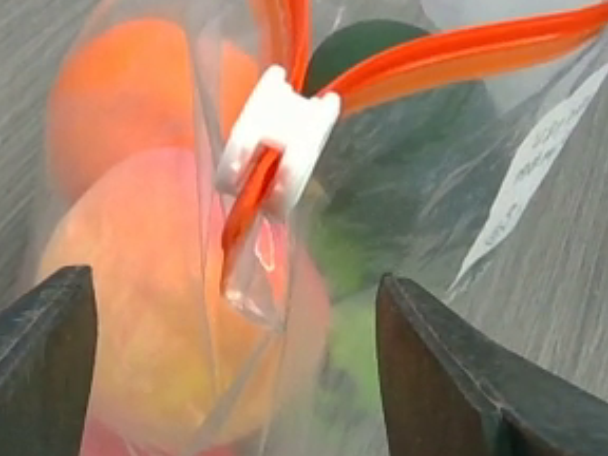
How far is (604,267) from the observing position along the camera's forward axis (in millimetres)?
443

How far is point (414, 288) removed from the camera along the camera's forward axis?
0.444 ft

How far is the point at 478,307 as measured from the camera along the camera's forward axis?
0.402 metres

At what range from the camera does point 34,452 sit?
10.5 centimetres

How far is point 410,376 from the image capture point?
0.394 ft

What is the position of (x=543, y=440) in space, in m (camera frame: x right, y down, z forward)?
(0.021, 0.019, 0.075)

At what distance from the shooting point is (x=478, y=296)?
0.405m

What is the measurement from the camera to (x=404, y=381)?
12.5cm

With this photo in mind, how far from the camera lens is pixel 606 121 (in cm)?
51.4

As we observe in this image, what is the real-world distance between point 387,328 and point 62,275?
55 mm

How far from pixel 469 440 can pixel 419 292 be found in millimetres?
43

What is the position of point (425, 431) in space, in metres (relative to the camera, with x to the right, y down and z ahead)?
(0.016, 0.027, 0.111)

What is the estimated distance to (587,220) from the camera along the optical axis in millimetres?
459

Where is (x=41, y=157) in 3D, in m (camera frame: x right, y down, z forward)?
(-0.121, -0.032, 0.372)
